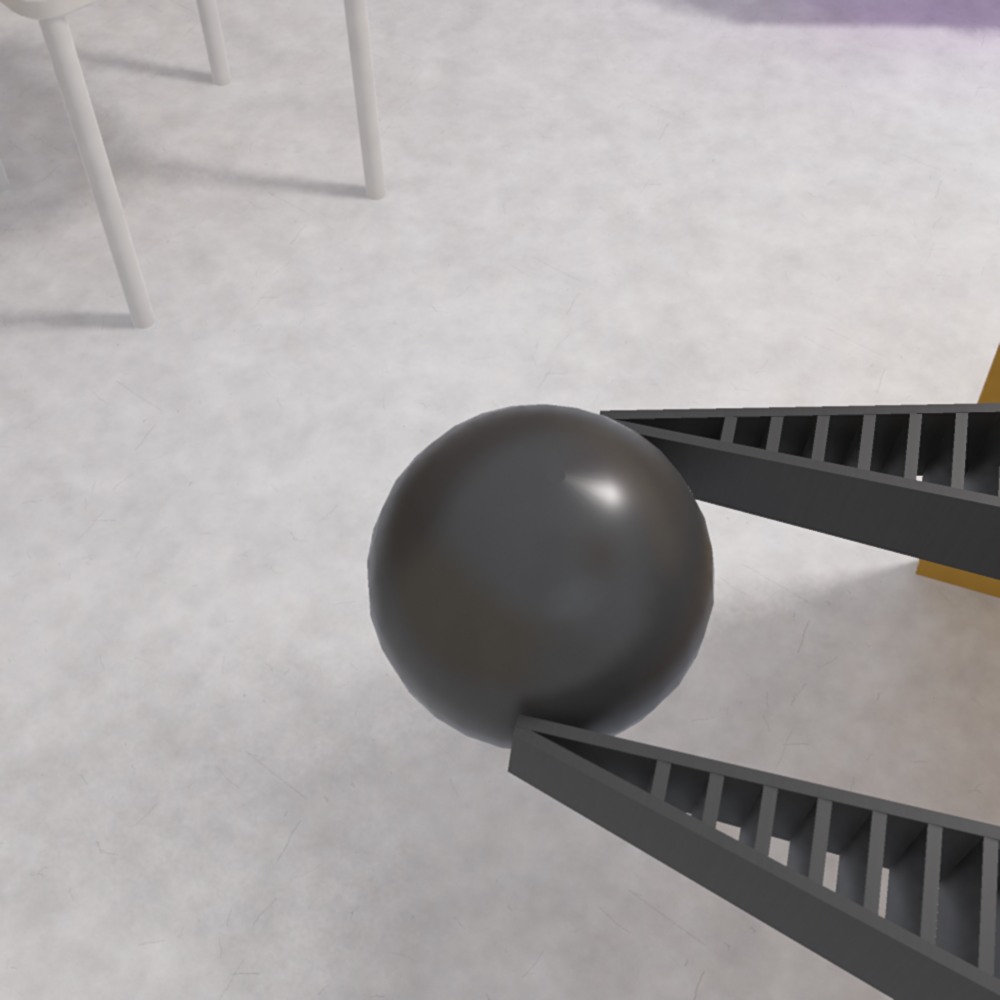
the ball at (540, 574) distance to camera = 23 cm
measured depth of the point at (568, 755) = 23 cm
camera-nearest of the point at (152, 546) and the point at (757, 455) = the point at (757, 455)
depth of the point at (509, 17) = 215 cm
the ball at (540, 574) / the point at (509, 17) distance = 208 cm
camera range to the point at (946, 386) = 162 cm
